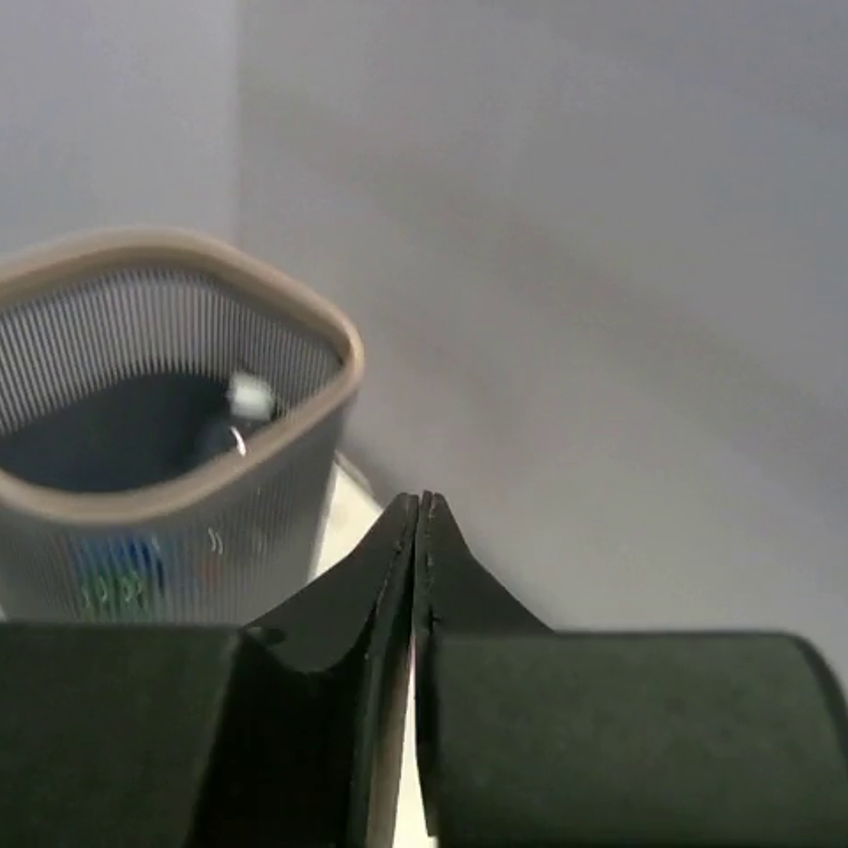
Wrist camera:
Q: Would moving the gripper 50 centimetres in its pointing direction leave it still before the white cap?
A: Nope
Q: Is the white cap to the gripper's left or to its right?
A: Left
